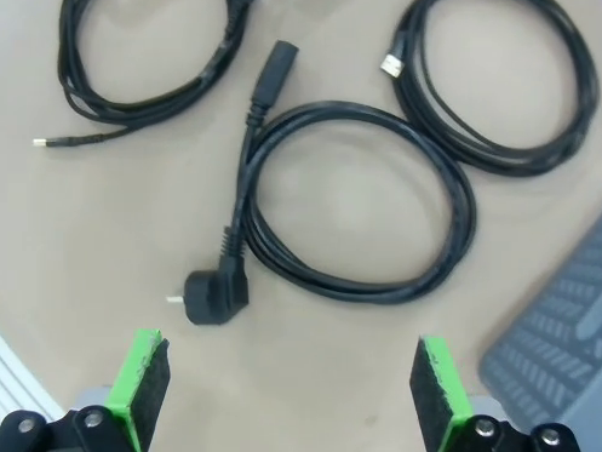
The distance between the lens and the spot at (575, 236) is 0.302 m.
The tan worktop at (73, 236) is at a depth of 0.303 m.
The spot at (498, 228) is at a depth of 0.301 m.
The camera sees the spot at (561, 302) at a depth of 0.266 m.
Measured from the camera, the spot at (428, 221) is 0.301 m away.
The 3D distance between the spot at (72, 206) and the tan worktop at (73, 236) comes to 0.023 m.
From the lens, the spot at (567, 87) is about 0.296 m away.
